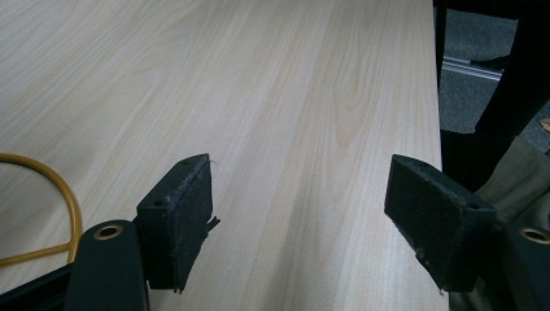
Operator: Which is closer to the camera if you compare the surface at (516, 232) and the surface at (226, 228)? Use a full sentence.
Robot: Checking the surface at (516, 232) against the surface at (226, 228), the one with less depth is the surface at (516, 232).
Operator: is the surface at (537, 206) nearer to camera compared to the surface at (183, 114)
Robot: nope
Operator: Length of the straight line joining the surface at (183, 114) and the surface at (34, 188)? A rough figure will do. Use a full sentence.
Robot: A straight line from the surface at (183, 114) to the surface at (34, 188) would be 10 centimetres long.
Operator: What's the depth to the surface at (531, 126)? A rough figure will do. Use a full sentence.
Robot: In camera coordinates, the surface at (531, 126) has a depth of 106 centimetres.
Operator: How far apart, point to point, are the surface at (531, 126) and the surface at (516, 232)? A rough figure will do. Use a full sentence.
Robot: The distance from the surface at (531, 126) to the surface at (516, 232) is 137 centimetres.
